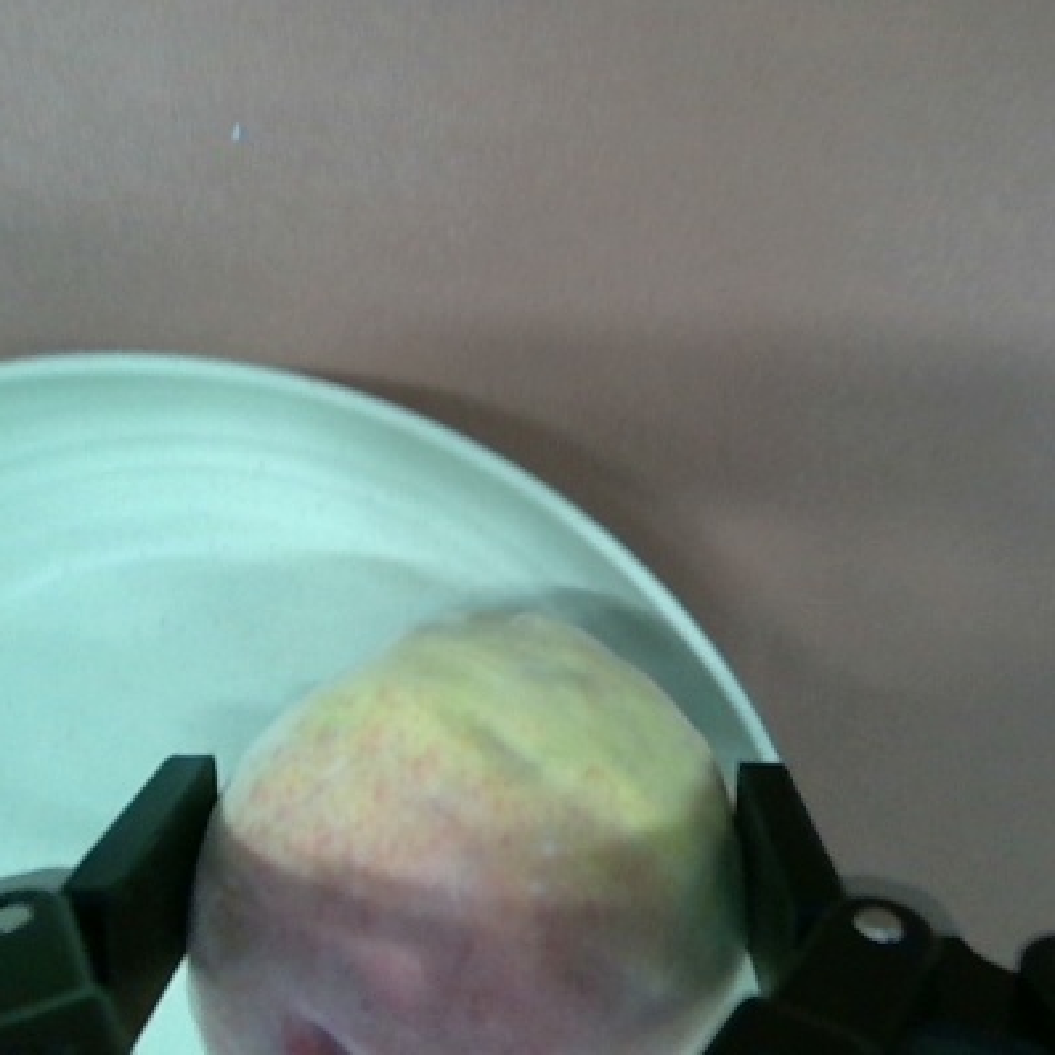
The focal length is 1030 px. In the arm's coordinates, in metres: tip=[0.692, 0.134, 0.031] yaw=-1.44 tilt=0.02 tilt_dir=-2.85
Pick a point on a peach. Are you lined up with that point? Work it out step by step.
Peach: pixel (473, 854)
Going straight down, the gripper lands at: (485, 796)
Offset right in the image ≈ 0.001 m
Offset up in the image ≈ 0.017 m, ignoring height (the point only appears below the landing spot because of the viewpoint)
Image right, in the arm's axes = (cos(yaw), sin(yaw)) = (cos(-1.44), sin(-1.44)) = (0.130, -0.991)
Image up, in the arm's axes = (-sin(yaw), cos(yaw)) = (0.991, 0.130)
Move = offset right × image right + offset up × image up = 0.001 × (0.130, -0.991) + 0.017 × (0.991, 0.130) = (0.017, 0.001) m
Goal = tip + move = (0.692, 0.134) + (0.017, 0.001) = (0.709, 0.135) m
Distance to move = √(0.017² + 0.001²) = 0.017 m
Lined up (within 0.02 m)? 0.017 < 0.02, so yes
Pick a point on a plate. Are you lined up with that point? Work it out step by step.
Plate: pixel (6, 584)
Going straight down, the gripper lands at: (485, 796)
Offset right in the image ≈ -0.086 m
Offset up in the image ≈ 0.028 m
Image right, in the arm's axes = (cos(yaw), sin(yaw)) = (cos(-1.44), sin(-1.44)) = (0.130, -0.991)
Image up, in the arm's axes = (-sin(yaw), cos(yaw)) = (0.991, 0.130)
Move = offset right × image right + offset up × image up = -0.086 × (0.130, -0.991) + 0.028 × (0.991, 0.130) = (0.017, 0.089) m
Goal = tip + move = (0.692, 0.134) + (0.017, 0.089) = (0.709, 0.223) m
Distance to move = √(0.017² + 0.089²) = 0.091 m
Lined up (within 0.02 m)? 0.091 ≥ 0.02, so no
